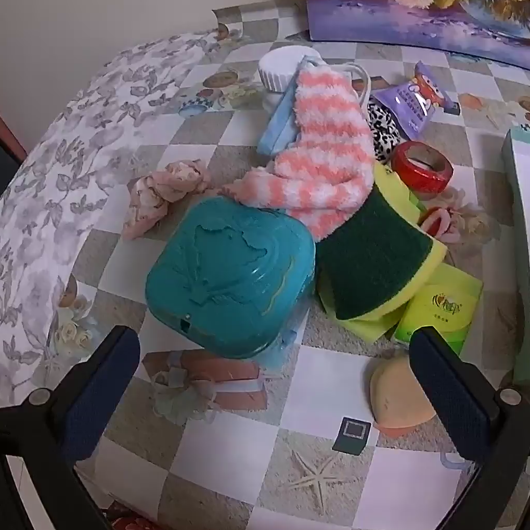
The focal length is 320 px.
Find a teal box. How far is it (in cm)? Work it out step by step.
Location: (231, 280)
Endpoints: (196, 342), (276, 211)
Size in pixels = √((276 - 196)² + (342 - 211)²) = 153 px
Real size ≈ 7.9 cm
Depth = focal length × real size / size in pixels = 320 × 7.9 / 153 = 16.5 cm
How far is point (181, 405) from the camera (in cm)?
20.7
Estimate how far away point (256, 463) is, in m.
0.177
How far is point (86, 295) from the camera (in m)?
0.273
